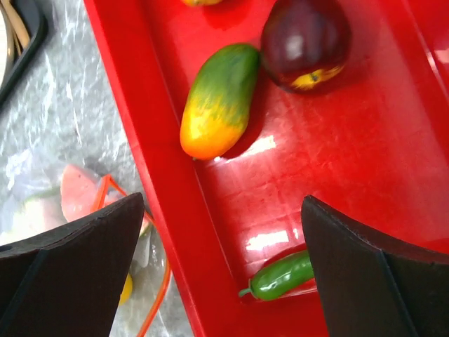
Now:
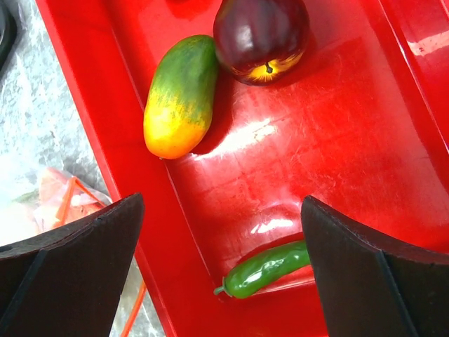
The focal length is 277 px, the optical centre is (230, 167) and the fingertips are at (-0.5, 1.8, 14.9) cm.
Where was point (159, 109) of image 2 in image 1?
[201, 110]
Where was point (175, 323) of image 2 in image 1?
[203, 322]
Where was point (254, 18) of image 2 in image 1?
[306, 29]
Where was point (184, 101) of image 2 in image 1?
[226, 104]
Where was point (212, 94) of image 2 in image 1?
[250, 100]
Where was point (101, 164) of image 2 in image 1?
[138, 161]
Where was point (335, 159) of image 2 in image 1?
[366, 167]
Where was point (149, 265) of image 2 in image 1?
[180, 265]
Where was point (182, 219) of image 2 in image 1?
[208, 220]
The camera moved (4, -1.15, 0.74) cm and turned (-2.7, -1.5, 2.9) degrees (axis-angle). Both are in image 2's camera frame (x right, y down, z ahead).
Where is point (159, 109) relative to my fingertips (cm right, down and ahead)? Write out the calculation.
Match in image 1: (201, 110)
Lens distortion: small
With the camera's turn undone = (201, 110) rotated by (2.7, 1.5, -2.9) degrees = (205, 98)
Disparity in x = 205 - 159 = 46 px
Pixels from centre = 205 - 230 = -25 px
Depth = (focal length × move right - pixels from centre × move ahead) / disparity = (277 × 4 - (-25) × 0.74) / 46 = (1108 - (-18.5)) / 46 = 1126.5 / 46 = 24.5 cm
Right of the camera = (x - centre x) × depth / focal length = (159 - 230) × 24.5 / 277 = -6.3 cm
Down from the camera = (y - centre y) × depth / focal length = (109 - 167) × 24.5 / 277 = -5.1 cm
Offset = (right, down, depth) - fingertips = (-6.3, -5.1, 24.5) - (-0.5, 1.8, 14.9) = (-5.8, -6.9, 9.6) cm
If I closed now, would that point be between the fingertips? no
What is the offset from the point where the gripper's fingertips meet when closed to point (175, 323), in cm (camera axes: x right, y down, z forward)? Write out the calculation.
Match in image 1: (203, 322)
Lens distortion: small
With the camera's turn undone = (203, 322) rotated by (2.7, 1.5, -2.9) degrees = (218, 306)
Disparity in x = 218 - 175 = 43 px
Pixels from centre = 218 - 230 = -12 px
Depth = (focal length × move right - pixels from centre × move ahead) / disparity = (277 × 4 - (-12) × 0.74) / 43 = (1108 - (-8.88)) / 43 = 1116.88 / 43 = 26.0 cm
Right of the camera ≈ -5.2 cm
Down from the camera ≈ 14.8 cm
Offset = (right, down, depth) - fingertips = (-5.2, 14.8, 26.0) - (-0.5, 1.8, 14.9) = (-4.7, 13.0, 11.1) cm
If I closed now, would that point be between the fingertips? no
